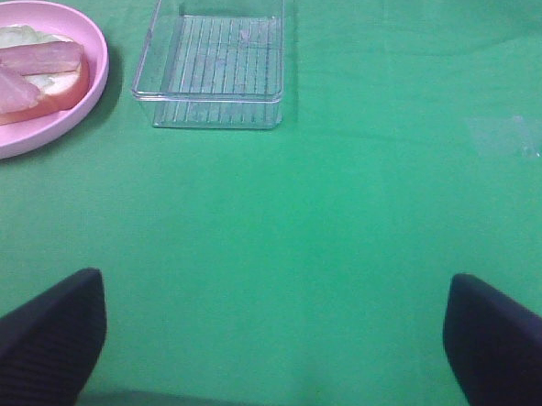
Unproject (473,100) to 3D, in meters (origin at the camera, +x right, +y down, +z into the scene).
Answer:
(0.199, -0.101, 0.447)

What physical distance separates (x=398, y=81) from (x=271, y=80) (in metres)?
0.13

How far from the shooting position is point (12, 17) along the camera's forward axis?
484mm

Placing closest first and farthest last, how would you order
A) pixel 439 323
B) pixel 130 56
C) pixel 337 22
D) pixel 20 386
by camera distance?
pixel 20 386, pixel 439 323, pixel 130 56, pixel 337 22

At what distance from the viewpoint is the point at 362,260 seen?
0.35 meters

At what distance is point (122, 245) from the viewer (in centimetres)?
36.3

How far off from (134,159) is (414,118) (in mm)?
263

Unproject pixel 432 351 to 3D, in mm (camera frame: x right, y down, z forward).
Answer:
(110, 101, 317)

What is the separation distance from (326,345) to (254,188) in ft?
0.46

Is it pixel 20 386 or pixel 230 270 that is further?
pixel 230 270

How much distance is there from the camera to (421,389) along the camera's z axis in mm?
305

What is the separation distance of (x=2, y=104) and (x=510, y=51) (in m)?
0.51

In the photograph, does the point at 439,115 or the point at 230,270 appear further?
the point at 439,115

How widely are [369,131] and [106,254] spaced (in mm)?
251

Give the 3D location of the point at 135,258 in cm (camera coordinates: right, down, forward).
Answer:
(-10.4, 4.3, 35.6)

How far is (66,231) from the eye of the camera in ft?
1.21

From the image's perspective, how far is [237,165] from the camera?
40.5cm

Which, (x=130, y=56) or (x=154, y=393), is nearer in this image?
(x=154, y=393)

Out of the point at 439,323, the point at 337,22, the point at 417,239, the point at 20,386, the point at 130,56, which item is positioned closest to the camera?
the point at 20,386

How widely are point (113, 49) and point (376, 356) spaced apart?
399mm

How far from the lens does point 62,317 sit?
0.322 feet

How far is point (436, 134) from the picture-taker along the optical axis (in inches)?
16.65

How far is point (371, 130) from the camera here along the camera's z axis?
426 mm
